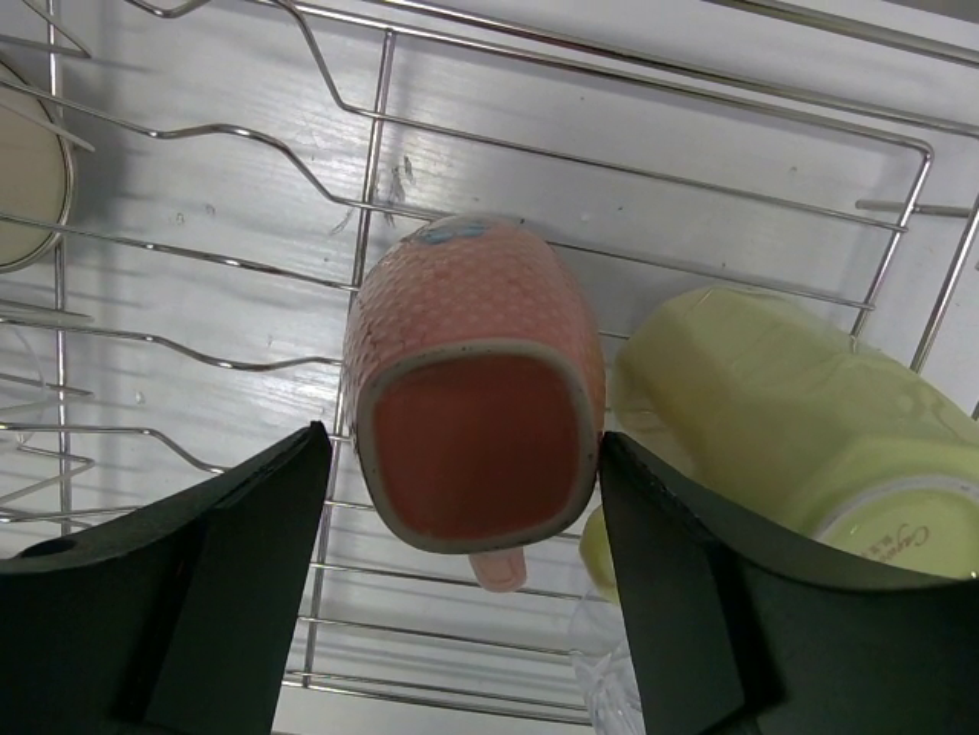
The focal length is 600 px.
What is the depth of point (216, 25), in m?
0.215
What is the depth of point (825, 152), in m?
0.232
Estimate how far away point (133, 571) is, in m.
0.069
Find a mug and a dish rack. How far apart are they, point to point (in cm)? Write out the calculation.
Mug: pixel (474, 366), depth ≈ 12.2 cm
Dish rack: pixel (242, 192), depth ≈ 23.4 cm
Gap across the image ≈ 11.7 cm
Depth gap = 23.4 - 12.2 = 11.2 cm
Total distance = √(gap across the image² + depth gap²) = √(11.7² + 11.2²) = 16.2 cm
